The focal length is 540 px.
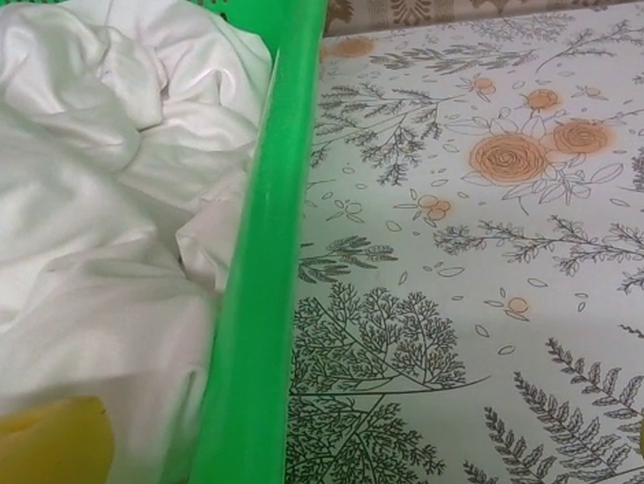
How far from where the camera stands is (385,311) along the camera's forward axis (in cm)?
22.3

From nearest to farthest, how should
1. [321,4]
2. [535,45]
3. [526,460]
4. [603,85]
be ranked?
[526,460] < [321,4] < [603,85] < [535,45]

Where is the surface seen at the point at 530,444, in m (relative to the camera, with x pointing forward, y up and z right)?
(0.176, -0.068, 0.070)

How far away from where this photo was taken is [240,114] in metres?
0.25

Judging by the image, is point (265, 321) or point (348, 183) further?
point (348, 183)

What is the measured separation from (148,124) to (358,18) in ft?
0.77

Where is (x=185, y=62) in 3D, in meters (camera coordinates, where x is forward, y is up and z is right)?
(0.261, 0.087, -0.066)

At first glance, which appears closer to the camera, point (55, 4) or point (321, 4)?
point (321, 4)

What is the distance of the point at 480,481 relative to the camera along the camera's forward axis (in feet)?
0.57

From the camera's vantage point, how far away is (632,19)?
338 millimetres

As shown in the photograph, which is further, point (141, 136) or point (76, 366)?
point (141, 136)

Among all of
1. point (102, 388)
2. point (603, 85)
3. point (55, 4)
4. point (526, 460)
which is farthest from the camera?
point (603, 85)

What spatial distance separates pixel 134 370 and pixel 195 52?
182mm

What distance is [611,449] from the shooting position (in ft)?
0.56

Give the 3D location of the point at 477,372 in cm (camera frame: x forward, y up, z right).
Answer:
(19.7, -4.9, 5.8)

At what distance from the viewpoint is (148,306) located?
0.13 m

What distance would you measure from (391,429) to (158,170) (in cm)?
14.7

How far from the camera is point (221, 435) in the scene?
0.11m

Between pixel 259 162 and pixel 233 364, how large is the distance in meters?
0.06

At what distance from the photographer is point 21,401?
0.396ft

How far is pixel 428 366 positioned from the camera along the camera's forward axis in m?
0.20

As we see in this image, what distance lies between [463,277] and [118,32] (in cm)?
20.9

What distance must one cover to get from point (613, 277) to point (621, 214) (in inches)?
1.49
